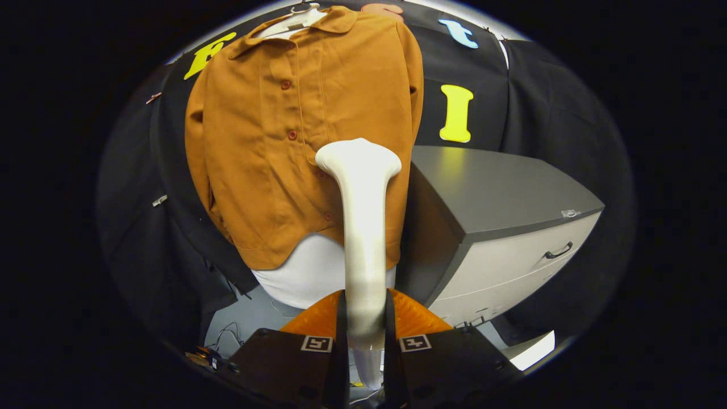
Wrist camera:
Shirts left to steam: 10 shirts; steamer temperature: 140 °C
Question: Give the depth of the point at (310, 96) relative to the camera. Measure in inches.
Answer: ~8.1 inches

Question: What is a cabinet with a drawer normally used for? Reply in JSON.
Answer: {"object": "cabinet", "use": "storing things"}

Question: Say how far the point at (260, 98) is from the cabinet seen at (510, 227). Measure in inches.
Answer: ~14.6 inches

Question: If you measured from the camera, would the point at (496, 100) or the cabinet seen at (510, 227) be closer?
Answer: the cabinet seen at (510, 227)

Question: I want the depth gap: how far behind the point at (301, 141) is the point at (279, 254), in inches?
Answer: ~3.5 inches

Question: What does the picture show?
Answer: A wide-angle view from a gripper holding a pale, wide-topped handle-like object in front of a hanging orange-brown shirt, with a grey and white cabinet beside it and colourful letters on a black backdrop.

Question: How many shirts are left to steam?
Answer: There are 10 shirts left to steam.

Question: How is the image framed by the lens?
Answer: Fisheye view with dark edges

